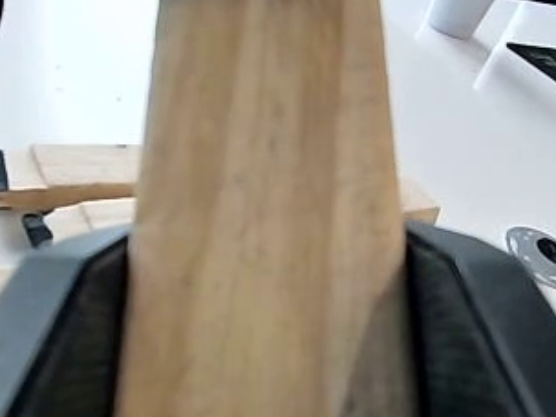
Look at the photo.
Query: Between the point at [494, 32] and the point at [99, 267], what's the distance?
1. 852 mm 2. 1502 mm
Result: 1.
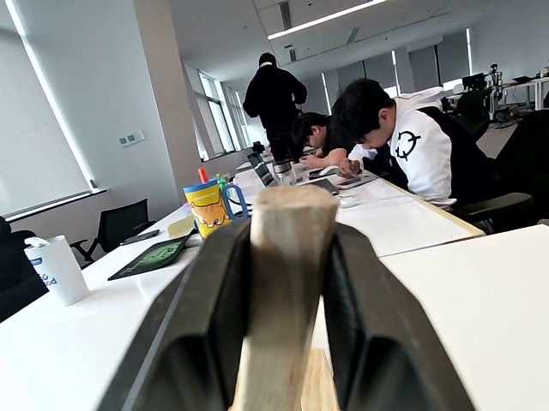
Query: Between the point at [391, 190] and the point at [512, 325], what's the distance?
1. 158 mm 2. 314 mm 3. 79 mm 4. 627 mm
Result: 4.
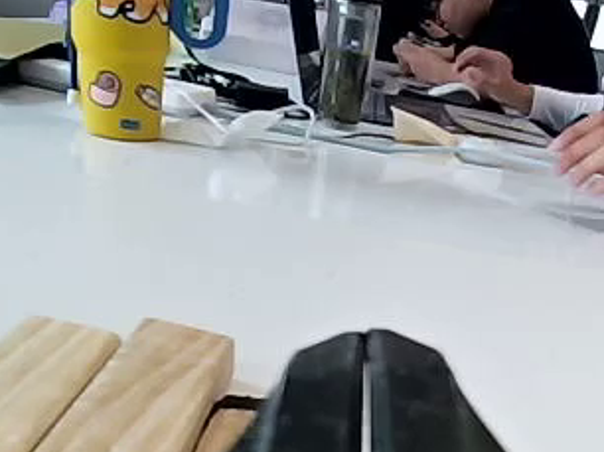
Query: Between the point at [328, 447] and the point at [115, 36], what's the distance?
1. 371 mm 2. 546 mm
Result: 2.
